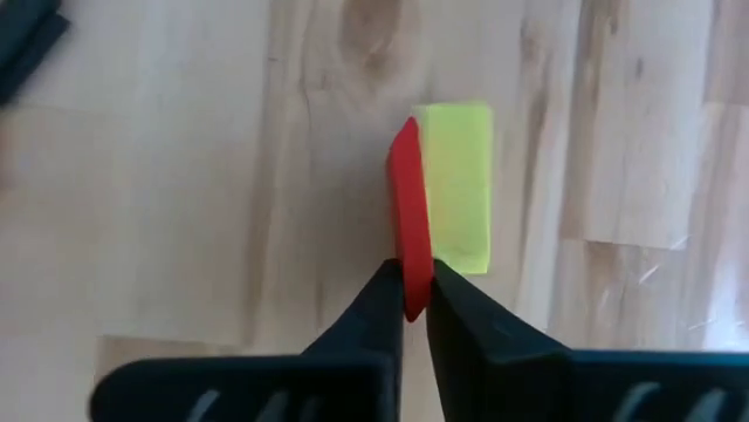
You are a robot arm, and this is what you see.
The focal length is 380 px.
the yellow eraser at (457, 124) / the red block eraser at (404, 158) distance: 2 cm.
the red block eraser at (404, 158) real-world length: 5 cm.
depth to the yellow eraser at (457, 124): 11 cm.
